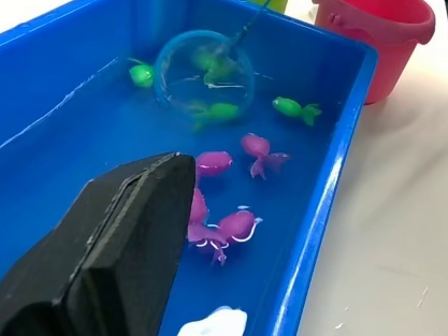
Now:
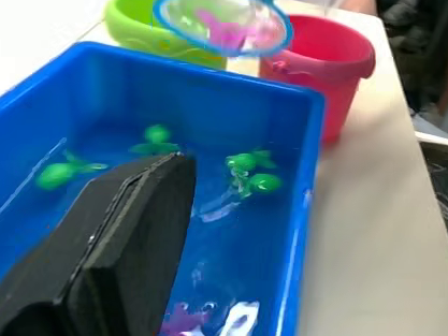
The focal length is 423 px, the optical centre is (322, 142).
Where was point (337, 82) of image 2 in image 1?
[393, 43]
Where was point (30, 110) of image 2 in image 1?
[94, 19]
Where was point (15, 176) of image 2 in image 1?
[72, 81]
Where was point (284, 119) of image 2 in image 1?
[335, 71]
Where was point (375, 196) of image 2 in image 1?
[414, 167]
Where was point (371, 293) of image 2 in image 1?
[396, 256]
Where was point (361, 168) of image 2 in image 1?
[404, 137]
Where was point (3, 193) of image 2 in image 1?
[59, 95]
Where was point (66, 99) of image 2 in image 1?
[127, 18]
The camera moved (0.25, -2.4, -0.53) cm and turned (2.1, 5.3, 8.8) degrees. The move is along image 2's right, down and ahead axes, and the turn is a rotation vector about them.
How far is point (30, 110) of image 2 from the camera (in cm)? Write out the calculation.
Same point in image 1: (94, 19)
Lens distortion: small
Without the rotation = (94, 19) rotated by (-2.1, -5.3, -8.8) degrees = (27, 70)
Disparity in y = 70 - 110 = -40 px
Pixels from centre = 70 - 142 = -72 px
Depth = (focal length * move down - pixels from centre * move ahead) / disparity = (423 * (-2.4) - (-72) * (-0.53)) / (-40) = (-1015.2 - 38.16) / (-40) = -1053.36 / (-40) = 26.3 cm
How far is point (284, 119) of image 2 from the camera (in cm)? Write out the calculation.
Same point in image 1: (335, 71)
Lens distortion: small
Without the rotation = (335, 71) rotated by (-2.1, -5.3, -8.8) degrees = (286, 88)
Disparity in y = 88 - 119 = -31 px
Pixels from centre = 88 - 142 = -54 px
Depth = (focal length * move down - pixels from centre * move ahead) / disparity = (423 * (-2.4) - (-54) * (-0.53)) / (-31) = (-1015.2 - 28.62) / (-31) = -1043.82 / (-31) = 33.7 cm
